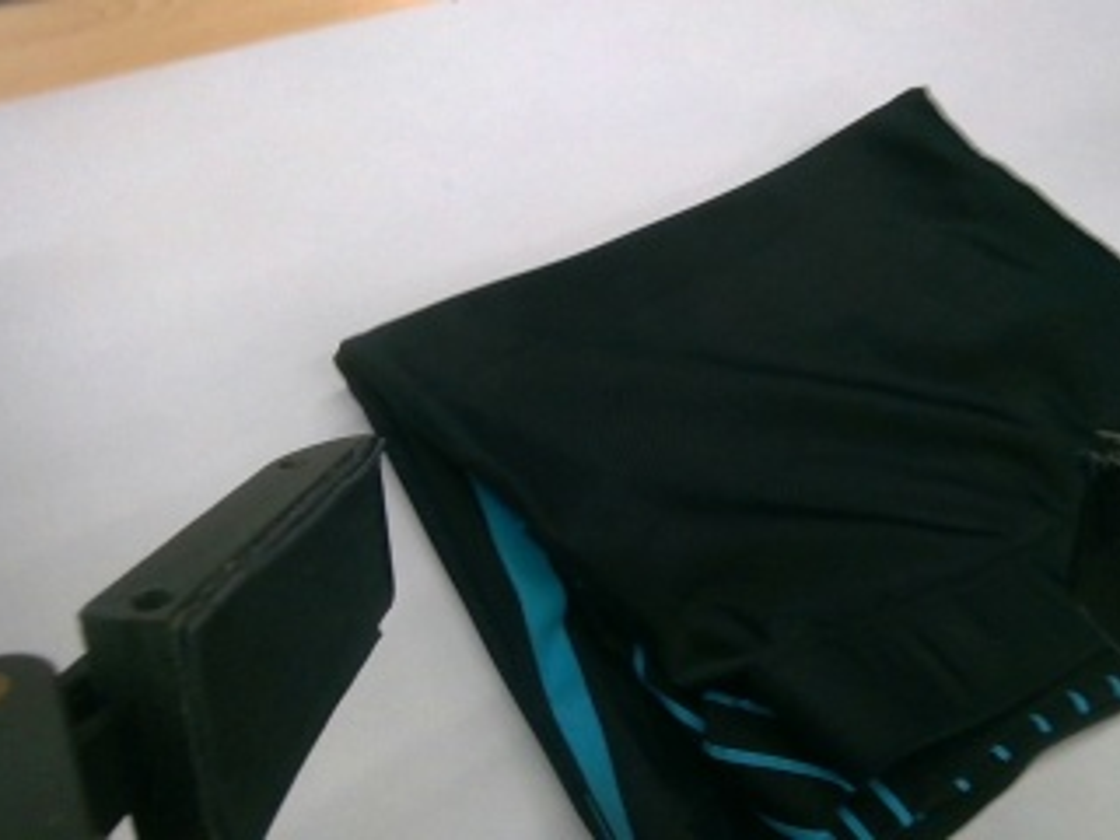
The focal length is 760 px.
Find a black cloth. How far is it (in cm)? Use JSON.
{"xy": [778, 404], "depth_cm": 18.1}
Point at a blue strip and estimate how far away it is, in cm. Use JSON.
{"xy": [523, 561], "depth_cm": 15.8}
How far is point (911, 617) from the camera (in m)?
0.14
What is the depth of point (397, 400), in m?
0.17
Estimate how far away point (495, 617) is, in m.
0.16
